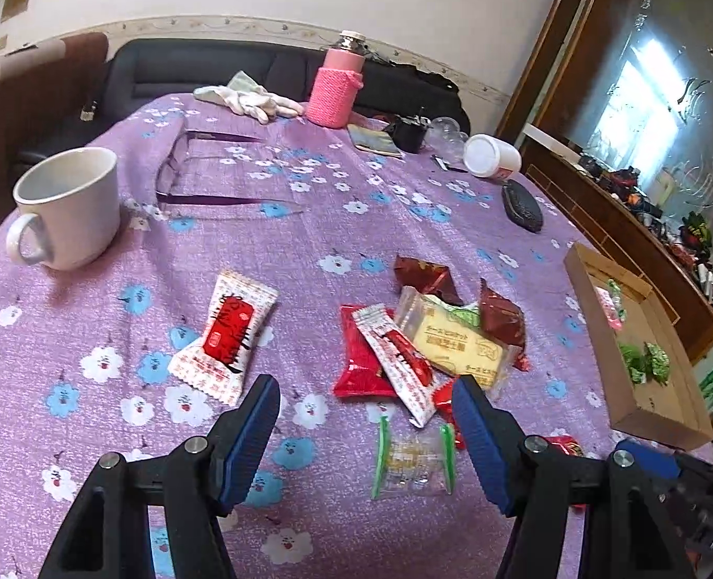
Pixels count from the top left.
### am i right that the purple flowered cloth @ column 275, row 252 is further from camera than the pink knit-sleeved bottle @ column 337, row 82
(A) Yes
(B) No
(B) No

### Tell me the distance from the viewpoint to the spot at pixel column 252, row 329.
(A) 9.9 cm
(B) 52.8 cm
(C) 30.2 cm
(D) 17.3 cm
(D) 17.3 cm

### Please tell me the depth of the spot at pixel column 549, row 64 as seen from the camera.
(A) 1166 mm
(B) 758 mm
(A) 1166 mm

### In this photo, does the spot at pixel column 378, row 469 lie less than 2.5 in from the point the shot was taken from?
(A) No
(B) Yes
(A) No

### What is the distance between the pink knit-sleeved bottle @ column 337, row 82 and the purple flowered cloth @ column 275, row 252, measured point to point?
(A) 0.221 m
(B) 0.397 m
(B) 0.397 m

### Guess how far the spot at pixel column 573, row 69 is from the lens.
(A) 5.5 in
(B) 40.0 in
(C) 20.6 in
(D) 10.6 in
(B) 40.0 in

